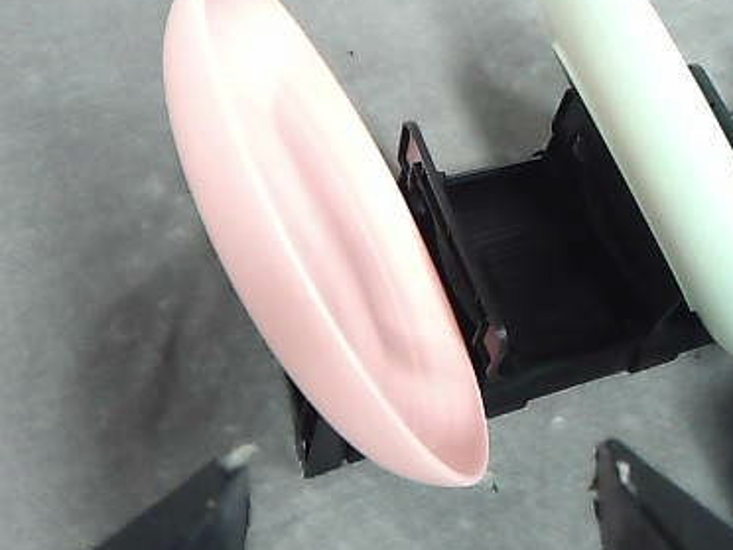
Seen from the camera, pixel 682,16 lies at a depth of 52 centimetres.
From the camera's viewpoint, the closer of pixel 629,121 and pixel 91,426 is pixel 629,121.
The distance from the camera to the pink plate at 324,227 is 37 centimetres.
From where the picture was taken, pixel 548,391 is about 40 centimetres away.
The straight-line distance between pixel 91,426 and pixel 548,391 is 20 centimetres.
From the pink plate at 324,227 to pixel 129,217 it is 11 centimetres.
